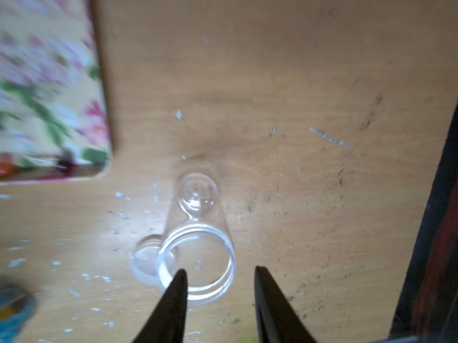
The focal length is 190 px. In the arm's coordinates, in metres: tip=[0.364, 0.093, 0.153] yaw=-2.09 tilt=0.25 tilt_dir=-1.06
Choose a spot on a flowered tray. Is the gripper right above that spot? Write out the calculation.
Flowered tray: at (23, 129)
Spot straight below the gripper: (203, 183)
Offset right in the picture ≈ -0.179 m
Offset up in the picture ≈ 0.060 m
Picture right, in the arm's axes = (cos(yaw), sin(yaw)) = (cos(-2.09), sin(-2.09)) = (-0.496, -0.868)
Picture up, in the arm's axes = (-sin(yaw), cos(yaw)) = (0.868, -0.496)
Move = offset right · picture right + offset up · picture up = -0.179 · (-0.496, -0.868) + 0.060 · (0.868, -0.496) = (0.141, 0.126) m
Target = tip + move = (0.364, 0.093) + (0.141, 0.126) = (0.505, 0.219) m
Length of the move = √(0.141² + 0.126²) = 0.189 m
Lined up (within 0.02 m)? 0.189 ≥ 0.02, so no
